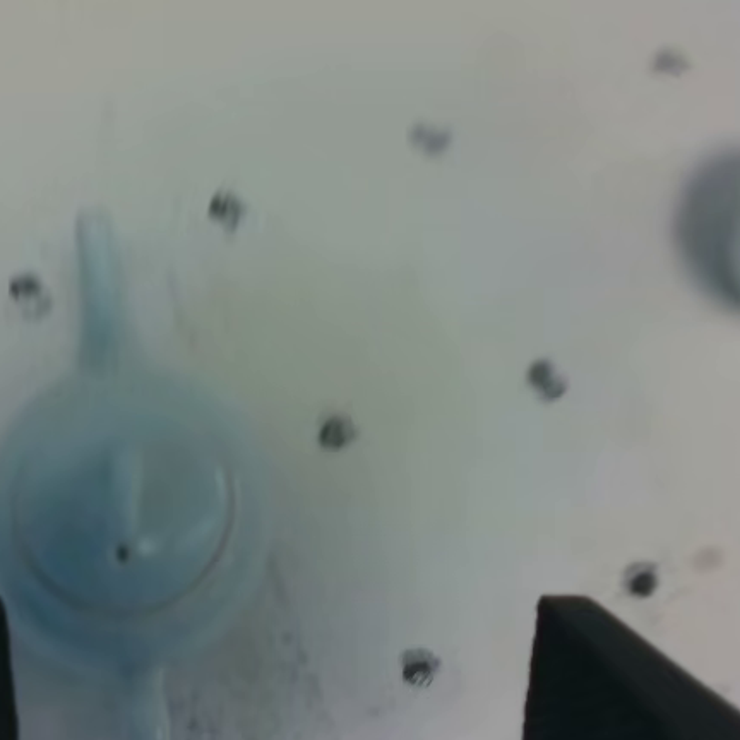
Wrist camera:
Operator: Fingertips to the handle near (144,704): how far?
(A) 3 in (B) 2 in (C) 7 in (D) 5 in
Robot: C
